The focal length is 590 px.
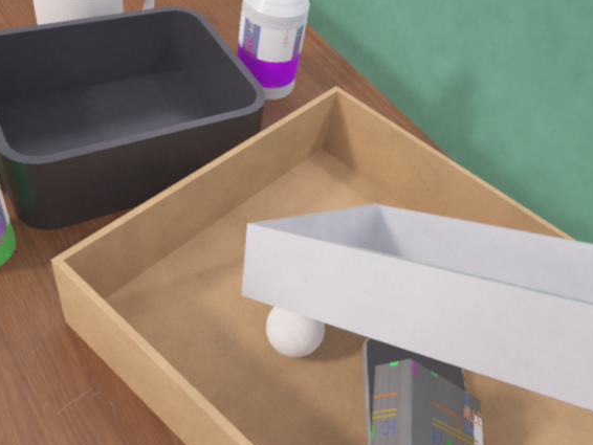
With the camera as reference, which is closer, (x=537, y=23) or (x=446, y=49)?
(x=537, y=23)

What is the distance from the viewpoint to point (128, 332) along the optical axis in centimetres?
35.1

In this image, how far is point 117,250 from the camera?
419mm

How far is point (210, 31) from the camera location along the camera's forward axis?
572 millimetres

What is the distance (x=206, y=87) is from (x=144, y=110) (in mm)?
72

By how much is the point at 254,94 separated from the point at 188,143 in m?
0.082

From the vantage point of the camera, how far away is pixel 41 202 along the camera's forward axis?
0.456 metres

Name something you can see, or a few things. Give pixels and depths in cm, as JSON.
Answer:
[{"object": "ball", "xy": [293, 332], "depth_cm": 41.0}, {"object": "bin", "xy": [106, 101], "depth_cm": 59.0}, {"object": "bottle", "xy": [273, 28], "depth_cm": 57.4}]

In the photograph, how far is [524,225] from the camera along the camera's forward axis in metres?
0.485

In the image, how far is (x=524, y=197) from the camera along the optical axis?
2.777 feet

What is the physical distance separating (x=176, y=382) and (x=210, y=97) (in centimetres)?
36.1

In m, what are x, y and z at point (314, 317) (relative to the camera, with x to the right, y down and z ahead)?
(0.011, 0.055, 0.344)

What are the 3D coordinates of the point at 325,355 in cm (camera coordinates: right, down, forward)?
(2.2, 10.0, 44.5)

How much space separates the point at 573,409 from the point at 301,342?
21.8 cm

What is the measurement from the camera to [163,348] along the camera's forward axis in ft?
1.400

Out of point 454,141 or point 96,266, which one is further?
point 454,141

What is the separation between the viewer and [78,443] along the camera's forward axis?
0.378 metres
